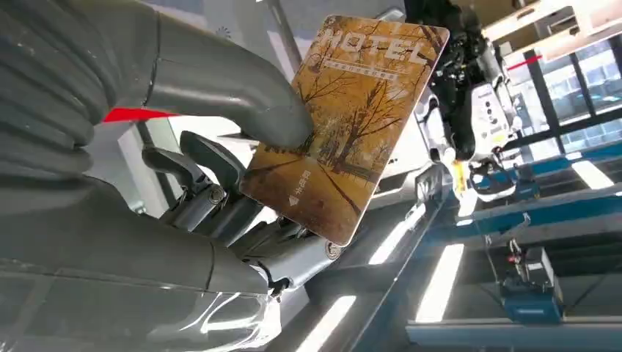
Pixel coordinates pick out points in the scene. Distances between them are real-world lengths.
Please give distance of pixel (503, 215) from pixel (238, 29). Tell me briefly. Roughly 3.74 metres.
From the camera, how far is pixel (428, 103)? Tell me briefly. 1.69 metres, roughly.
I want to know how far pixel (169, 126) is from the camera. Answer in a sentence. Its depth is about 3.15 metres.
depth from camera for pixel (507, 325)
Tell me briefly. Approximately 1.96 metres.
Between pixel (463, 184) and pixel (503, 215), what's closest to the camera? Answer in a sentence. Pixel (463, 184) is the nearer one.
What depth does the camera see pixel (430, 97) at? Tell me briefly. Somewhere near 1.68 metres.
